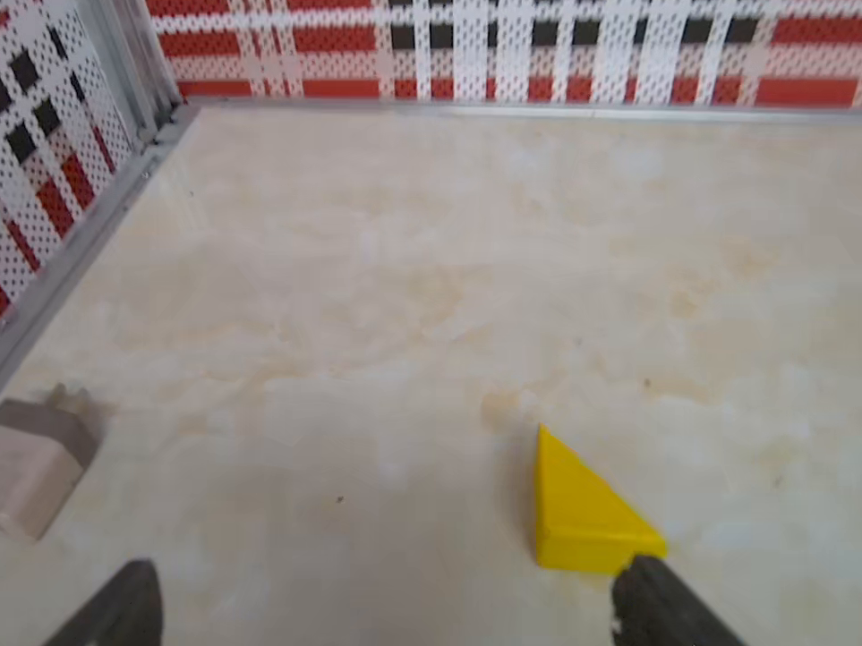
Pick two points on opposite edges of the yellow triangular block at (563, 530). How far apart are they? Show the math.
True size ≈ 3.6 cm
Edges: (536, 559), (607, 485)
Size in pixels = √((607 - 536)² + (559 - 485)²) = 103 px
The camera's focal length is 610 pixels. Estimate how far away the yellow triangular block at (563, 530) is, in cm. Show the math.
Distance = focal length · true size / size in pixels = 610 · 3.6 / 103 = 21.3 cm
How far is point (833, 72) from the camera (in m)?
0.446
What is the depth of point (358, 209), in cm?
38.1
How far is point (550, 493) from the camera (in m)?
0.213
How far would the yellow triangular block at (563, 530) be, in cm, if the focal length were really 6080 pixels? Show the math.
Distance = focal length · true size / size in pixels = 6080 · 3.6 / 103 = 212.5 cm
